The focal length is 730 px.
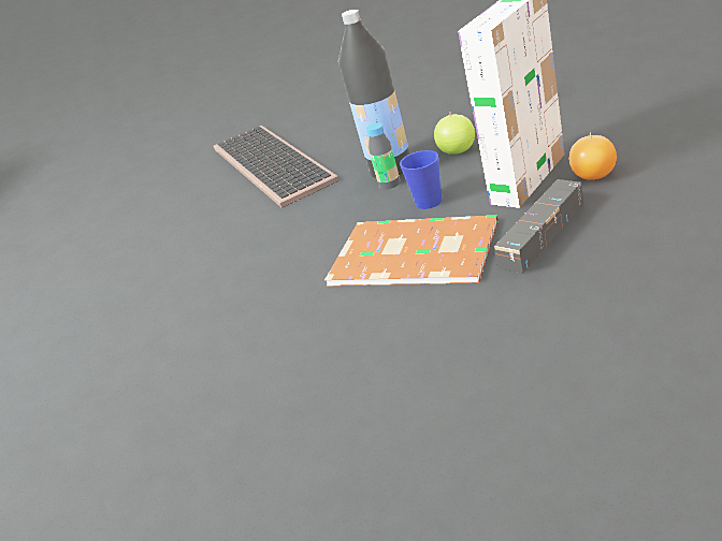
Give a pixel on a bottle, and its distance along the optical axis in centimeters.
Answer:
[383, 157], 134.8 centimeters

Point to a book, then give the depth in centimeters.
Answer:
(415, 251), 115.8 centimeters

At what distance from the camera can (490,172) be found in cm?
119.9

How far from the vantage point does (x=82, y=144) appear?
2.082 meters

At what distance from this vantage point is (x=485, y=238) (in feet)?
3.726

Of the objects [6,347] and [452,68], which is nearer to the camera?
[6,347]

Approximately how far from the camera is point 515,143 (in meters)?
1.158

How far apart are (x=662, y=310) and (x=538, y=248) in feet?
0.718

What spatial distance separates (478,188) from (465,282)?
285mm

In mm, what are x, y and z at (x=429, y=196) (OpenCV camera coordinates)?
(119, -128, 1268)

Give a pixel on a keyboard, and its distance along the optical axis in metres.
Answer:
(275, 165), 1.569 metres

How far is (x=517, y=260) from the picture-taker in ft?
3.434

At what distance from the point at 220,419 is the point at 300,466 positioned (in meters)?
0.159

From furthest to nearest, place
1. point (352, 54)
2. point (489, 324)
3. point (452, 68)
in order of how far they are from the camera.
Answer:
point (452, 68) → point (352, 54) → point (489, 324)

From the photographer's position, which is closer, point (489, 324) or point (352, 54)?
point (489, 324)

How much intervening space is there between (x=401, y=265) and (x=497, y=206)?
21.9 centimetres

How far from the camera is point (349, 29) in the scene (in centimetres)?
129.5

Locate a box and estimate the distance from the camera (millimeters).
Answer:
(514, 97), 1131 millimeters

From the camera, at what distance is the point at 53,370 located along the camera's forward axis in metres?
1.169

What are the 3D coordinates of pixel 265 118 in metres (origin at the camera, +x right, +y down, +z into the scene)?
(-0.242, -0.388, 1.879)

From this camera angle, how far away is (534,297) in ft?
3.292
